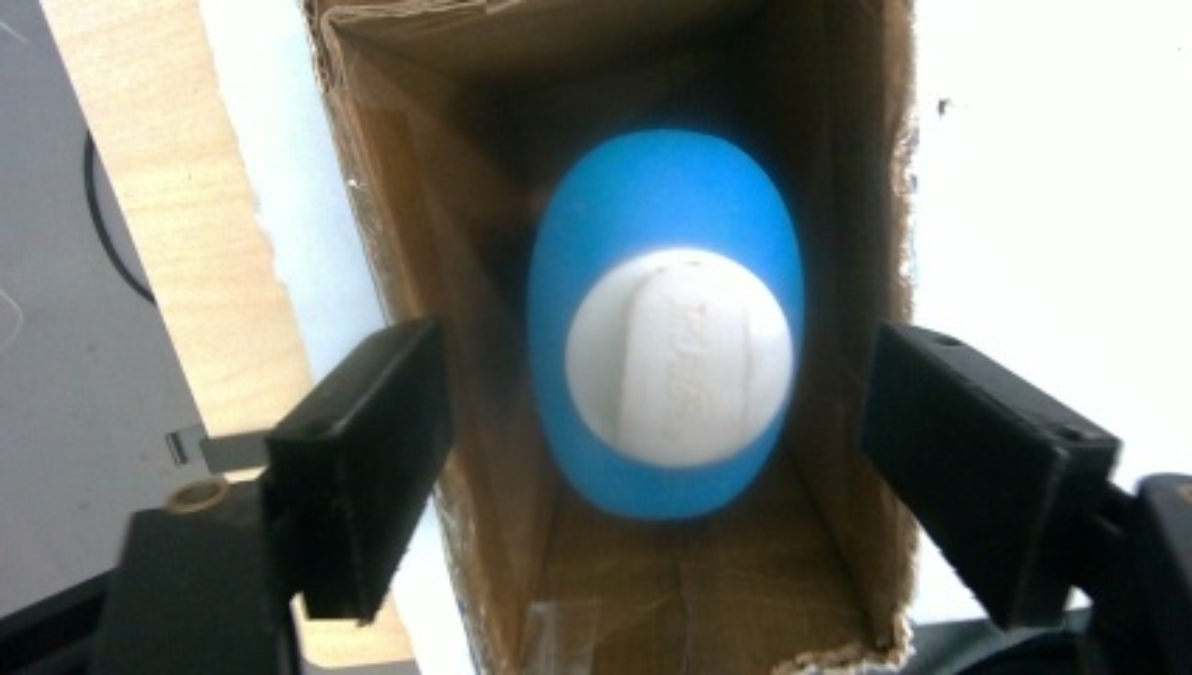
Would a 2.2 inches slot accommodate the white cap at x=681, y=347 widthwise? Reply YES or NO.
YES.
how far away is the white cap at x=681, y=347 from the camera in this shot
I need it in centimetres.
8.4 centimetres.
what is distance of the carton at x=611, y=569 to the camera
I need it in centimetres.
17.9 centimetres.
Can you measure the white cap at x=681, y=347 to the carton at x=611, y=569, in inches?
4.6 inches.
